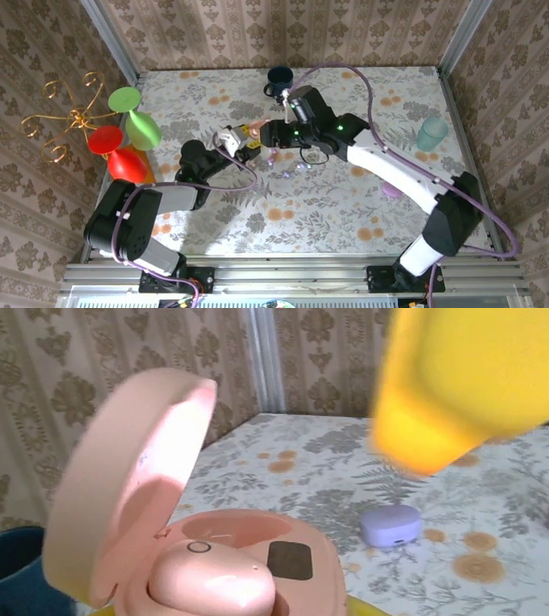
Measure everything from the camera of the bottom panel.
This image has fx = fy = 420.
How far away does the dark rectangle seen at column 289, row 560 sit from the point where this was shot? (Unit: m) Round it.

0.08m, roughly.

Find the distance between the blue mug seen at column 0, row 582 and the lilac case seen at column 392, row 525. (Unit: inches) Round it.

Roughly 14in.

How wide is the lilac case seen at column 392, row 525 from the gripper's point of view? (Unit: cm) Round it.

I'd estimate 6cm.

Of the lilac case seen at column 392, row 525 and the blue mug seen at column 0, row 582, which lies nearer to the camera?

the blue mug

